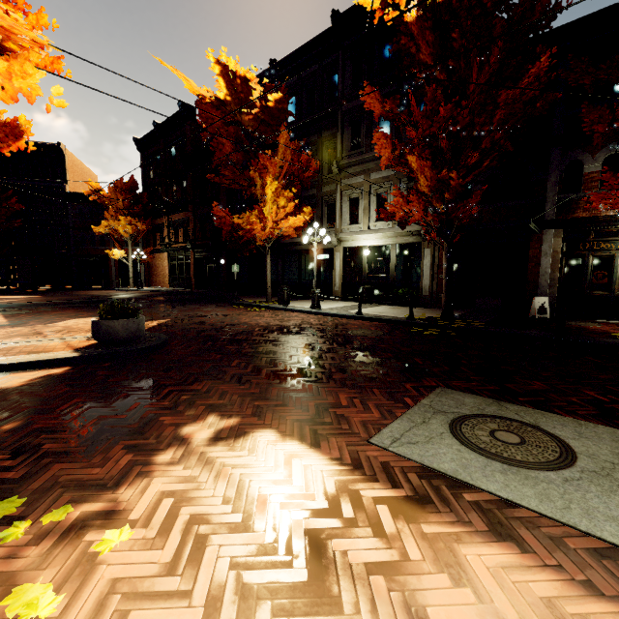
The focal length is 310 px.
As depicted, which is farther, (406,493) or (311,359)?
(311,359)

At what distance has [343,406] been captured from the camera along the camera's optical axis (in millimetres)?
3936

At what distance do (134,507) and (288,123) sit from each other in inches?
845

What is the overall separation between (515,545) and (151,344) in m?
6.60

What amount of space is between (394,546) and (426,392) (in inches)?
109

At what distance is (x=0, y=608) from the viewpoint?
1552 mm

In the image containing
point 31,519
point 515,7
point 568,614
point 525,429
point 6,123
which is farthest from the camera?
point 6,123

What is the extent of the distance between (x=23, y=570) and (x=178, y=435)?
149 centimetres

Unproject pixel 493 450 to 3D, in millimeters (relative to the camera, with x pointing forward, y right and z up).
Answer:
(2949, 1756, -1341)

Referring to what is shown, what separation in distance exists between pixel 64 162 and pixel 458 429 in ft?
139

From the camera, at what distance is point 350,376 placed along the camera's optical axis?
5082mm

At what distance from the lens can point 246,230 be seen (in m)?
13.7

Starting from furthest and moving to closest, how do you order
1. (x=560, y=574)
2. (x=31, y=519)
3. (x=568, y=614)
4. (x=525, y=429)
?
(x=525, y=429), (x=31, y=519), (x=560, y=574), (x=568, y=614)

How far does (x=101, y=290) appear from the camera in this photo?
28875mm

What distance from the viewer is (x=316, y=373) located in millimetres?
5215

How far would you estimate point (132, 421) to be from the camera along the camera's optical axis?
3.52 meters

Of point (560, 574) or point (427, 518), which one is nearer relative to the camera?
point (560, 574)

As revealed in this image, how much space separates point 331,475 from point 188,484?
1159 mm

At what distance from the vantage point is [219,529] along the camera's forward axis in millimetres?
2039

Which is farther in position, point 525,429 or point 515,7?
point 515,7

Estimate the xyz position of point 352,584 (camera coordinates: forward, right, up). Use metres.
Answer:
(1.68, 0.23, -1.50)

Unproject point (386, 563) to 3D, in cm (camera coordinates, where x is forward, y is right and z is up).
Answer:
(181, 45, -148)

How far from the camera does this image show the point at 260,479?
2.54 meters
